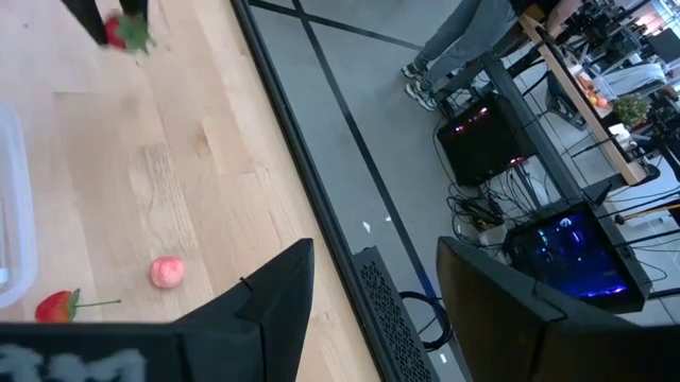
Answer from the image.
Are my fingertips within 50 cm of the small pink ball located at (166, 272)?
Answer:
yes
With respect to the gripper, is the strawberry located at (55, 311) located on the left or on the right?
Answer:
left
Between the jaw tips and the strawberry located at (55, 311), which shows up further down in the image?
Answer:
the strawberry located at (55, 311)
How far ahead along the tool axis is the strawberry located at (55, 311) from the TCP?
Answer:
approx. 11.9 cm
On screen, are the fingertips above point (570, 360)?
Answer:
yes
